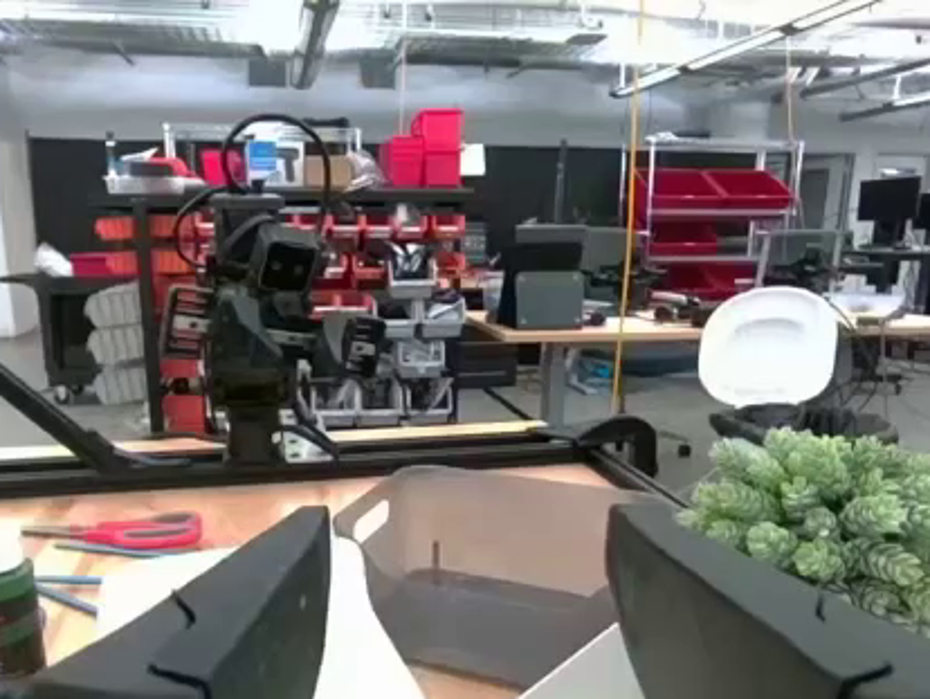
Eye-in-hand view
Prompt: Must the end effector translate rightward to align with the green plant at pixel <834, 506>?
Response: yes

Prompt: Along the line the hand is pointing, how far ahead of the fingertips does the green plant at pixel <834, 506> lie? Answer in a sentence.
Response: The fingertips would draw level with the green plant at pixel <834, 506> after a forward move of 233 millimeters.

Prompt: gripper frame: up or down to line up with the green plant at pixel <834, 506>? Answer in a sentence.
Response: For pointing at the green plant at pixel <834, 506>, the required vertical shift in the end effector's frame is down.

